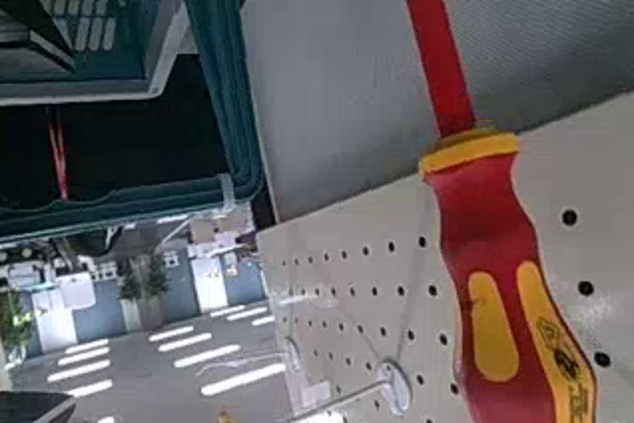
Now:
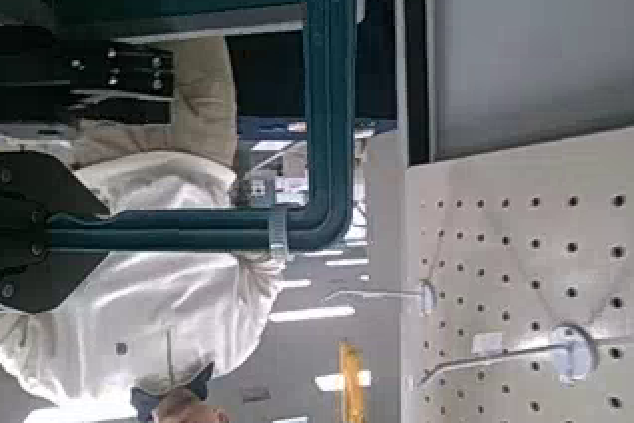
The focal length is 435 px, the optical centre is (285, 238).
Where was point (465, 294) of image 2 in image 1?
[318, 346]
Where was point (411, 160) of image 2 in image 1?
[259, 226]
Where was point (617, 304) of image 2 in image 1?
[411, 336]
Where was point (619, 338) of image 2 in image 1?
[418, 366]
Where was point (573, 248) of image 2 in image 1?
[375, 291]
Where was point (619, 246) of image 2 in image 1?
[400, 285]
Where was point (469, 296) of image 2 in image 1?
[321, 347]
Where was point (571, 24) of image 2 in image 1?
[342, 102]
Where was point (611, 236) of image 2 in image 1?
[393, 278]
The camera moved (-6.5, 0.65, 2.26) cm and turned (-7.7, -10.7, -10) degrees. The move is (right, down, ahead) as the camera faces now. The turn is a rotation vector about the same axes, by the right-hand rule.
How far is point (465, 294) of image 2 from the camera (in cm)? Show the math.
Same point in image 1: (318, 346)
Lens distortion: small
With the camera's turn undone = (318, 346) rotated by (7.7, 10.7, 10) degrees = (385, 299)
Parallax in x = 385 - 465 = -80 px
Pixels from centre = 385 - 285 = 100 px
Depth = (focal length · move right - pixels from centre · move ahead) / parallax = (435 · (-6.5) - 100 · 2.26) / (-80) = (-2827.5 - 226) / (-80) = -3053.5 / (-80) = 38.2 cm
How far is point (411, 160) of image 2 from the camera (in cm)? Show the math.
Same point in image 1: (259, 226)
Lens distortion: small
With the camera's turn undone = (259, 226) rotated by (7.7, 10.7, 10) degrees = (348, 170)
Parallax in x = 348 - 411 = -63 px
Pixels from centre = 348 - 285 = 63 px
Depth = (focal length · move right - pixels from centre · move ahead) / parallax = (435 · (-6.5) - 63 · 2.26) / (-63) = (-2827.5 - 142.38) / (-63) = -2969.88 / (-63) = 47.1 cm
